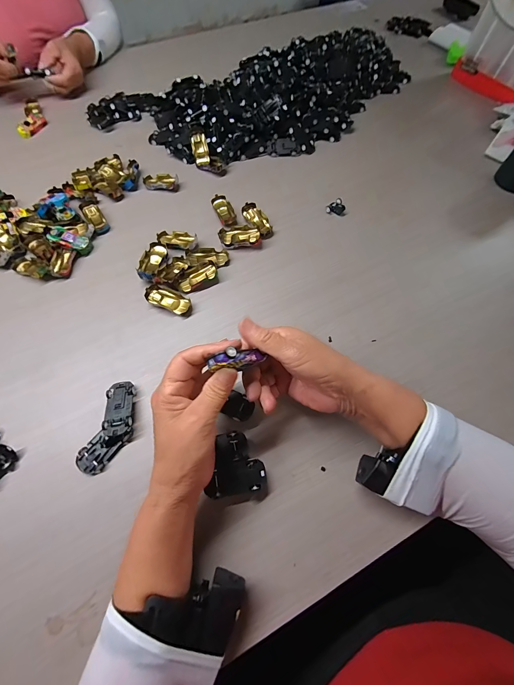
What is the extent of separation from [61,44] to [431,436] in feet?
3.23

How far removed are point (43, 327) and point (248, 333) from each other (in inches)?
12.67

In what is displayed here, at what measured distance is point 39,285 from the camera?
0.43m

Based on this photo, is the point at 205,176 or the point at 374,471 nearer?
the point at 374,471

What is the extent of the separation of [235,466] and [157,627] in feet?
0.43

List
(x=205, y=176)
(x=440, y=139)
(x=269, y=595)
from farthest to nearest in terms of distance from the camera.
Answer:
(x=440, y=139), (x=205, y=176), (x=269, y=595)

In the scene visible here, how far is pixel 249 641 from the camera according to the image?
0.840 feet

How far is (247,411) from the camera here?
0.33 metres

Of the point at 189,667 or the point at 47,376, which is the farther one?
the point at 47,376

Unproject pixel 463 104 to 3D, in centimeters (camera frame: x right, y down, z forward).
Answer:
(46.4, -53.5, 64.7)

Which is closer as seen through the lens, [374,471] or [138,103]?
[374,471]

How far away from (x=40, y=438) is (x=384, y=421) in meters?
0.38

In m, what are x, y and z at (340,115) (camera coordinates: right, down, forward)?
(0.169, -0.458, 0.580)

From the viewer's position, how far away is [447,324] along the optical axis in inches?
16.71

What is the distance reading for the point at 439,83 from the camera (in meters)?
0.69

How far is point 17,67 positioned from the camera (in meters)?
0.59

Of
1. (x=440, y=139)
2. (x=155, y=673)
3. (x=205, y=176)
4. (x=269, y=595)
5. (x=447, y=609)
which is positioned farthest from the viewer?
(x=440, y=139)

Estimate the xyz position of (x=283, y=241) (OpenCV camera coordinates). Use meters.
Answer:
(0.043, -0.163, 0.464)

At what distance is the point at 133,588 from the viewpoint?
217 millimetres

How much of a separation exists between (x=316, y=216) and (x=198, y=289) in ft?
0.79

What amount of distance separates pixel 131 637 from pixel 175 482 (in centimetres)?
10.1

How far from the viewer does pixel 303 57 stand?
0.60 m

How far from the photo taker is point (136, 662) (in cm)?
19.7
